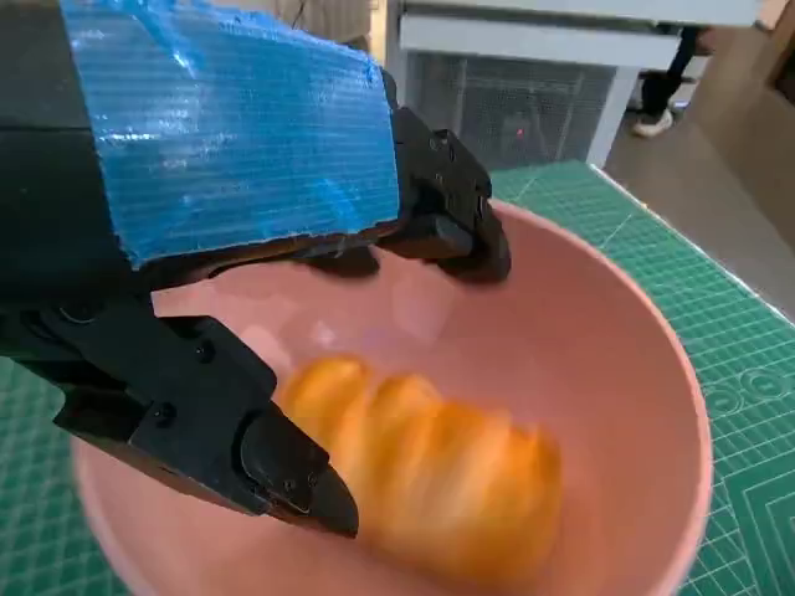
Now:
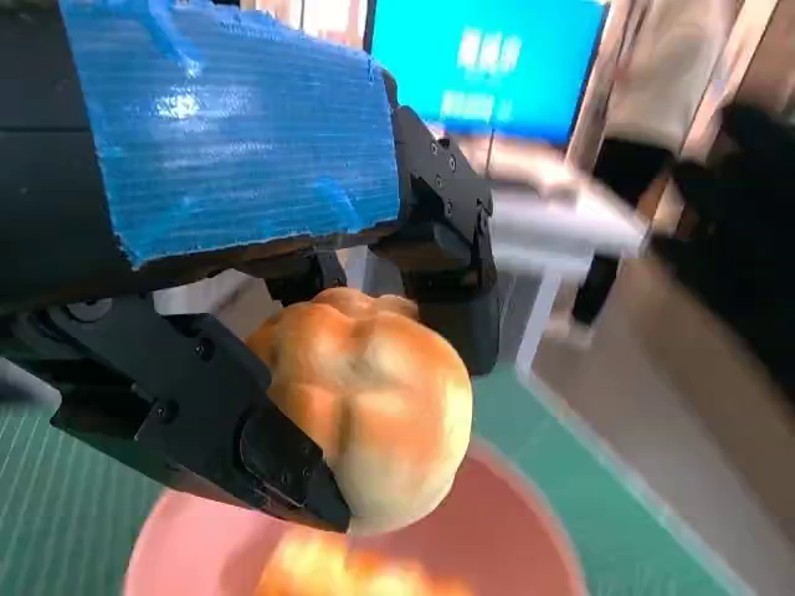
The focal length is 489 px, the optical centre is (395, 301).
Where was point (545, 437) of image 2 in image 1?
[631, 229]
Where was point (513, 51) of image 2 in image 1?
out of view
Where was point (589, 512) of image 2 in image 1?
[689, 305]
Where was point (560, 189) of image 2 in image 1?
out of view
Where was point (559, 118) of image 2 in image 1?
out of view
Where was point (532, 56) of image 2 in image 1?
out of view
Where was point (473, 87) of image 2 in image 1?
out of view
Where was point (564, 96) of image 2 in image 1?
out of view
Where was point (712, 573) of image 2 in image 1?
out of view
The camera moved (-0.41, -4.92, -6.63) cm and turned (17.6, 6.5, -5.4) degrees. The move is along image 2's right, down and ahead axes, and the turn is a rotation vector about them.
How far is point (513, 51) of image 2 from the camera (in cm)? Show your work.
Match in image 1: out of view, so can't triangulate
Depth by eye ≈ 111.4 cm
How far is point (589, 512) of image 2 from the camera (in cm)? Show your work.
Match in image 1: (689, 305)
Lens distortion: small
Corrected for the turn = (689, 305) rotated by (-17.6, -6.5, 5.4) degrees = (624, 481)
Disparity in x = 624 − 589 = 35 px
Pixels from centre = 624 − 395 = 229 px
Depth = (focal length × move right − pixels from centre × move ahead) / disparity = (489 × (-0.41) − 229 × (-6.63)) / 35 = (-200.49 − (-1518.27)) / 35 = 1317.78 / 35 = 37.7 cm
